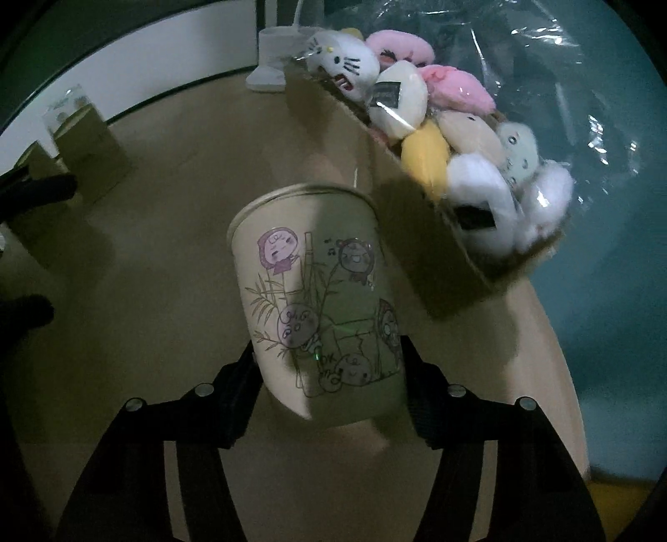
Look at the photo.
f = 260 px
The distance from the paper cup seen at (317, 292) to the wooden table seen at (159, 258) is 0.140 m.
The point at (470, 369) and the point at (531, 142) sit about 0.147 m from each other.
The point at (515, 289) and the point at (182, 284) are 0.251 m apart.
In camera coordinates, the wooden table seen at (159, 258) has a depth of 0.154 m.
